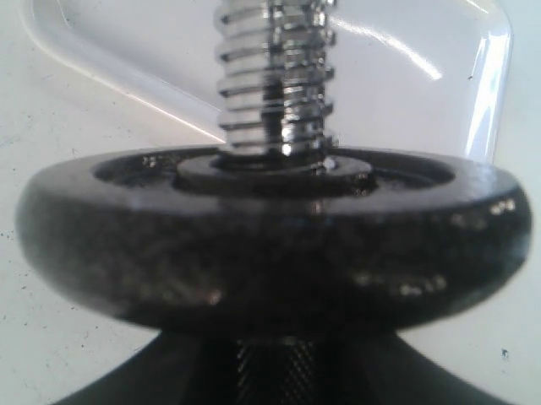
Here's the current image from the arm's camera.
(1) Distance of the spot at 25,54 relative to the spot at 428,104?
[1] 216 mm
[2] 144 mm
Solution: [1] 216 mm
(2) Tell me the distance from the camera to the spot at 130,129.
[1] 1756 mm
[2] 407 mm
[3] 196 mm
[4] 846 mm
Solution: [3] 196 mm
(3) What depth does the camera see the spot at 25,54 at?
[1] 92 mm
[2] 193 mm
Solution: [2] 193 mm
(4) Does the spot at 30,318 lie farther from the camera than the spot at 428,104?
[1] No
[2] Yes
Solution: [1] No
(5) is the spot at 369,22 closer than 400 mm to the camera
[1] Yes
[2] No
Solution: [1] Yes
(6) depth from camera for the spot at 404,128
[1] 242 mm
[2] 153 mm
[3] 97 mm
[4] 383 mm
Solution: [1] 242 mm
(7) Estimate depth: the spot at 365,34.
[1] 257 mm
[2] 53 mm
[3] 117 mm
[4] 565 mm
Solution: [1] 257 mm
